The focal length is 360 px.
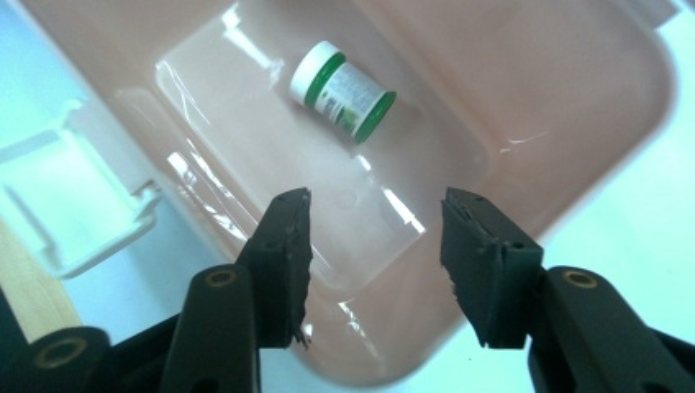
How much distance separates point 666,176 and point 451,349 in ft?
0.642

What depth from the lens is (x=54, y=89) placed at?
237 mm

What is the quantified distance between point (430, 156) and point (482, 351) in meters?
0.132

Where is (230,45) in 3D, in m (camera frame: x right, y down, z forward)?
(-0.080, -0.104, 0.245)

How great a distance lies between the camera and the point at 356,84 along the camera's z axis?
20.8cm

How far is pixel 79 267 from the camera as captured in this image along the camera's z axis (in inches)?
8.84

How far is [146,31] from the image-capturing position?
21.8 cm

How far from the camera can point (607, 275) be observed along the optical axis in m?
0.239

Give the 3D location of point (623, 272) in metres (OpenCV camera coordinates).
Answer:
(0.188, 0.052, 0.240)

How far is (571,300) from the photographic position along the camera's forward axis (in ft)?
0.200

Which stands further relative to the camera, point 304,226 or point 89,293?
point 89,293

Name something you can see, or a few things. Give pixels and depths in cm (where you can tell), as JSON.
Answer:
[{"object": "jar", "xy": [341, 92], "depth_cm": 20.9}, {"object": "box", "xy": [533, 99]}, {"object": "latch", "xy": [66, 203], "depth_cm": 22.8}]

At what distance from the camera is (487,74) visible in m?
0.209

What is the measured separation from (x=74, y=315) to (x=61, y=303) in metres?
0.012

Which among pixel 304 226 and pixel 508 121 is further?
pixel 508 121

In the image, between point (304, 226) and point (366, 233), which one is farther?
point (366, 233)

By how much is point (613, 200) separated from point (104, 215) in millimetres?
343

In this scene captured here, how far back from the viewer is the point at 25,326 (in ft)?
0.744
